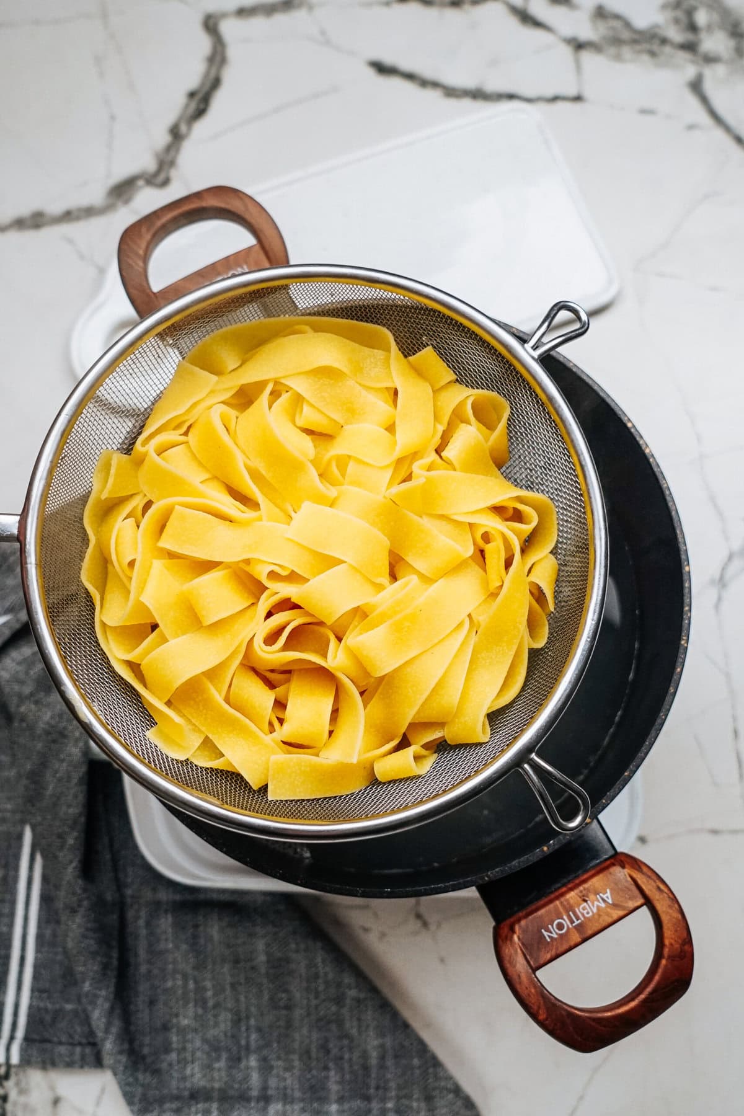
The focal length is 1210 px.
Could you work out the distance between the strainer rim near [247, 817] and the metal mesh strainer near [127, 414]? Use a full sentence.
distance from the strainer rim near [247, 817] to the metal mesh strainer near [127, 414] is roughly 16.8 cm

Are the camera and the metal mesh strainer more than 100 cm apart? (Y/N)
N.

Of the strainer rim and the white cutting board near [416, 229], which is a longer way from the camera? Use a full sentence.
Between the strainer rim and the white cutting board near [416, 229], the one lying at greater depth is the white cutting board.

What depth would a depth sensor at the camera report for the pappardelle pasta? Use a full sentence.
Judging by eye, the pappardelle pasta is 44.9 cm from the camera.

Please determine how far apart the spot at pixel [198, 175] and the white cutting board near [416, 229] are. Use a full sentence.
The Euclidean distance from the spot at pixel [198, 175] to the white cutting board near [416, 229] measures 10.9 cm.

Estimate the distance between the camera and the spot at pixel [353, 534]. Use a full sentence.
The camera is separated from the spot at pixel [353, 534] by 44.4 cm.

